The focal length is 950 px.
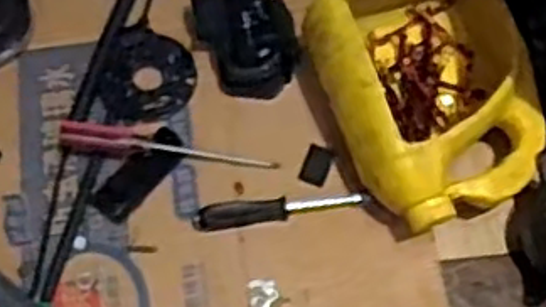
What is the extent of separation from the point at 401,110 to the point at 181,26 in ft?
0.795

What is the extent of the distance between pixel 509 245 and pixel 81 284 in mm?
388

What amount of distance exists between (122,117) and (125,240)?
12.6 centimetres

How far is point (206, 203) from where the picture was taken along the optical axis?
870 millimetres

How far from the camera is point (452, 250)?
87.4 centimetres

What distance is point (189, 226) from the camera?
0.864 meters

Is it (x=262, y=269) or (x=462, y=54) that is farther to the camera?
(x=462, y=54)

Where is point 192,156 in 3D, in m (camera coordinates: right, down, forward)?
(-0.075, 0.002, 0.892)

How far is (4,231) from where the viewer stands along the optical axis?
87.5 centimetres

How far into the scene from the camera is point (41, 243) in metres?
0.873

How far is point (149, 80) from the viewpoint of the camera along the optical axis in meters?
0.932

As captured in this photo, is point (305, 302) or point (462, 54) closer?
point (305, 302)

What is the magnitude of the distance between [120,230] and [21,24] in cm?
25.9

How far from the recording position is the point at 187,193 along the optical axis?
0.878 meters

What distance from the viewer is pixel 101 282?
84.9 cm

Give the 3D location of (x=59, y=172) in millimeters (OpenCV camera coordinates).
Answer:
(-203, 18, 906)

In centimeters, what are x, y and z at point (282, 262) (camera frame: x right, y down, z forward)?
(0.8, 9.7, 84.7)

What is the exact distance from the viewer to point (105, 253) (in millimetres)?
859

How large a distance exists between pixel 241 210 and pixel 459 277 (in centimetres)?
20.7

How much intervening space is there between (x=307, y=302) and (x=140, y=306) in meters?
0.146
